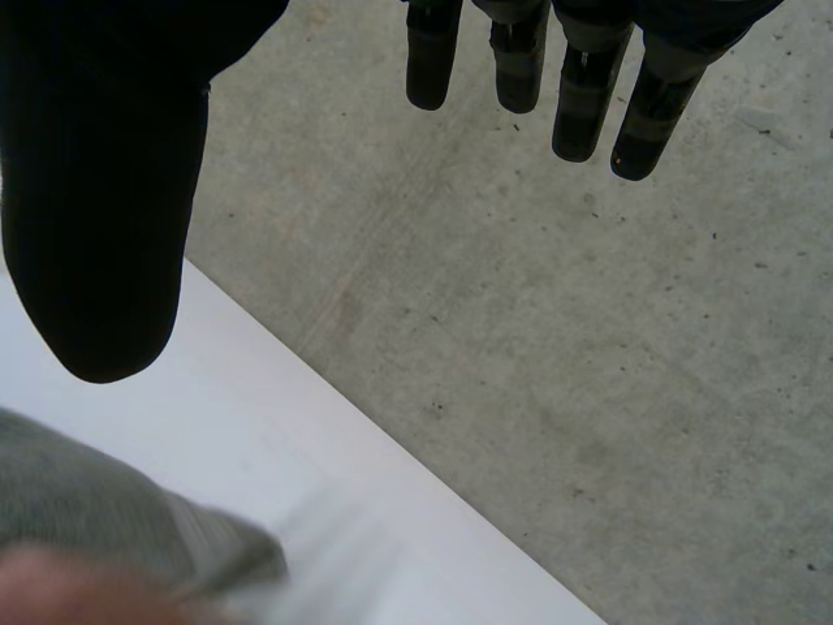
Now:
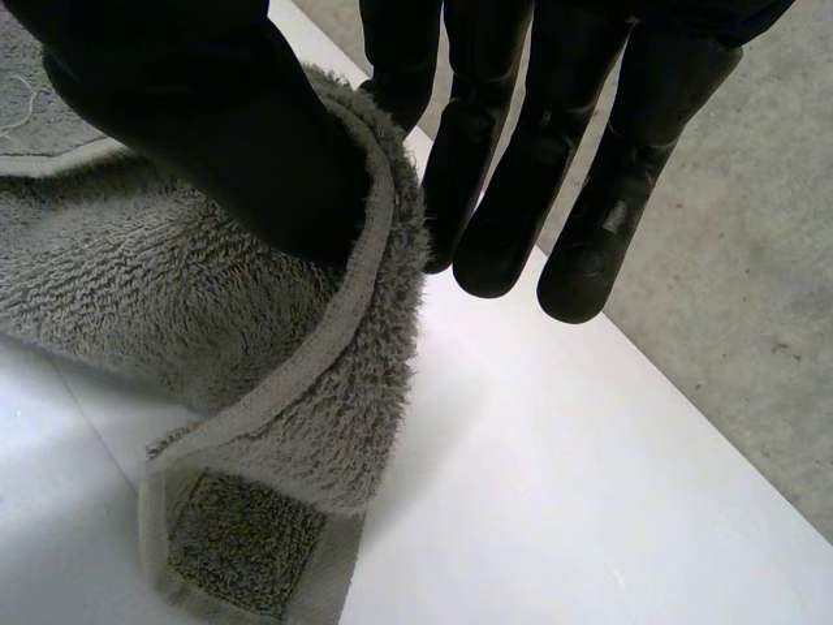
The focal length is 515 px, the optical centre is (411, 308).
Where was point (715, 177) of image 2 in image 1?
[504, 359]
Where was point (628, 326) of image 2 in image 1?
[461, 487]
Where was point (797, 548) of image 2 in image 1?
out of view
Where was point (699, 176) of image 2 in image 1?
[493, 359]
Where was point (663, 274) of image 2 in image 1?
[480, 440]
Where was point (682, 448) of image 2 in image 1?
[511, 605]
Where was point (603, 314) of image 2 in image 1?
[438, 480]
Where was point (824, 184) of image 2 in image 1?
[579, 361]
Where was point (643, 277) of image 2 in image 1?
[466, 444]
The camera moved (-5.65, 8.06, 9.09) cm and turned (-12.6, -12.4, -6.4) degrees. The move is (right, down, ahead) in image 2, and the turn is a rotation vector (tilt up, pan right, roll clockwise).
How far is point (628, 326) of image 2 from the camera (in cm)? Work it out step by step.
Match in image 1: (461, 487)
Lens distortion: small
With the camera's turn undone = (461, 487) rotated by (12.6, 12.4, 6.4) degrees = (558, 382)
Parallax in x = 558 - 628 = -70 px
Pixels from centre = 558 - 411 = 147 px
Depth = (focal length · move right - pixels from centre · move ahead) / parallax = (515 · (-5.65) - 147 · 9.09) / (-70) = (-2909.75 - 1336.23) / (-70) = -4245.98 / (-70) = 60.7 cm
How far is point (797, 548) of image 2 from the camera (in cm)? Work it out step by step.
Match in image 1: out of view, so can't triangulate
Depth by eye ≈ 46.5 cm
